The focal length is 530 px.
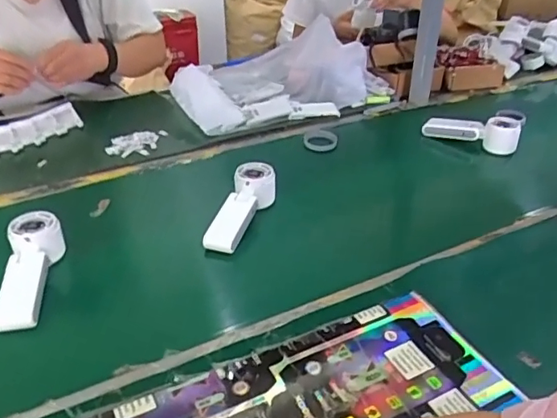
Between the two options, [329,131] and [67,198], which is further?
[329,131]

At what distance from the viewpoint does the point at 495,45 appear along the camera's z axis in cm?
119.2

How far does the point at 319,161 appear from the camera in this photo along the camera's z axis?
2.911ft

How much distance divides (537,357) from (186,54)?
258.0 centimetres

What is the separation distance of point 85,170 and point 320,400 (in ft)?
1.903

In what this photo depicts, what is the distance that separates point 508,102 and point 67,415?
1086mm

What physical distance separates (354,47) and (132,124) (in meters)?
0.466

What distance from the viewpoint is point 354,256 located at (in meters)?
1.062

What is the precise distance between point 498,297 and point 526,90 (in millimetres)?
770

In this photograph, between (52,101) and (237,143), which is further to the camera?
(52,101)

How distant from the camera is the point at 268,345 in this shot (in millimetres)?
542

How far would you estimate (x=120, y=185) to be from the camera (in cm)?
86.6

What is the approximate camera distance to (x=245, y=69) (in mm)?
1186

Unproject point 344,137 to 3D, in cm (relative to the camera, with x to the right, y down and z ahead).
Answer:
(11.9, -12.8, 95.5)

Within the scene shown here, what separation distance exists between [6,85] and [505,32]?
1067mm

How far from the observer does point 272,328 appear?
565mm

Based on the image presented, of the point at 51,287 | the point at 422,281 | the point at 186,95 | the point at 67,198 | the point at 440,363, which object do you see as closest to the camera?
the point at 440,363

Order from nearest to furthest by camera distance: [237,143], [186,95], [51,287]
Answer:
[51,287] → [237,143] → [186,95]

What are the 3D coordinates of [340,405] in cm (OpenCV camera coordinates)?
(5.7, 18.0, 48.6)

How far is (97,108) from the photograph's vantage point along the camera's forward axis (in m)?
1.065

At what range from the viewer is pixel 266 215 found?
31.63 inches

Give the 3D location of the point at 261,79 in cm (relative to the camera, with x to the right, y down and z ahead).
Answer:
(-3.7, -28.7, 118.6)

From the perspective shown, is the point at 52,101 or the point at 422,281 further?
the point at 52,101
